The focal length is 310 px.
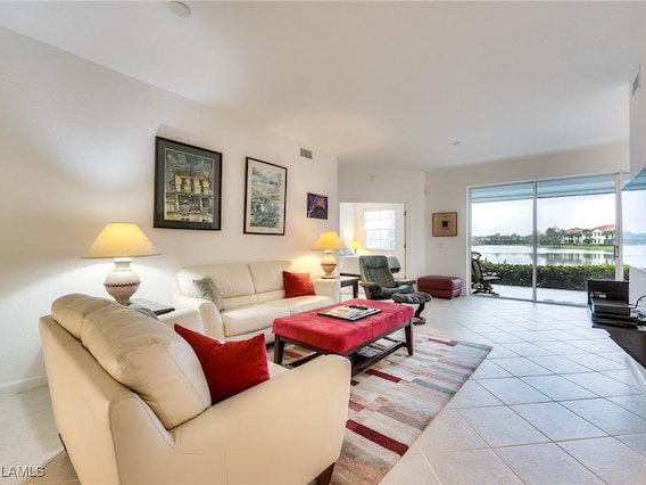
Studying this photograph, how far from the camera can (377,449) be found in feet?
5.46

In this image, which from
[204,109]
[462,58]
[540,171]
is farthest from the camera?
[540,171]

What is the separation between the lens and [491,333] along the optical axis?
3.72 m

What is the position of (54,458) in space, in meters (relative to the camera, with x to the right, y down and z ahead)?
(-1.43, 1.15, 1.66)

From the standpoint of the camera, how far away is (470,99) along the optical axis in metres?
3.25

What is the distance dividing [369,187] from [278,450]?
590 centimetres

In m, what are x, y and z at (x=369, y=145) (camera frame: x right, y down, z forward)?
(0.74, -1.56, 4.89)

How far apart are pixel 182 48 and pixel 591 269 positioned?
6.59 m

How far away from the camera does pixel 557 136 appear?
14.3 ft

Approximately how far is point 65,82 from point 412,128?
3670 millimetres

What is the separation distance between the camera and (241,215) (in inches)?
153

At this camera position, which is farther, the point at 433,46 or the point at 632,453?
the point at 433,46

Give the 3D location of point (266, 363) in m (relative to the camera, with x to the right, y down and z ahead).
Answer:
(-0.23, 0.49, 1.25)

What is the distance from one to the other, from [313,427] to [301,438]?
0.06 meters

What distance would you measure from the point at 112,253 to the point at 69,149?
3.33 ft

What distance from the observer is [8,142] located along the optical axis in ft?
7.58

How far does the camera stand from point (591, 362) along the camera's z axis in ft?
9.14

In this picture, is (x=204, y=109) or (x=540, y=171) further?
(x=540, y=171)

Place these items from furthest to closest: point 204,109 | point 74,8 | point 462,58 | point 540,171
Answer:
point 540,171 → point 204,109 → point 462,58 → point 74,8

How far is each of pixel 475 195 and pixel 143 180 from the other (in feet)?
19.6

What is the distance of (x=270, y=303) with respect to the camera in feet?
11.5

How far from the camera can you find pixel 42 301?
246cm

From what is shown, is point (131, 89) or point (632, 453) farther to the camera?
point (131, 89)
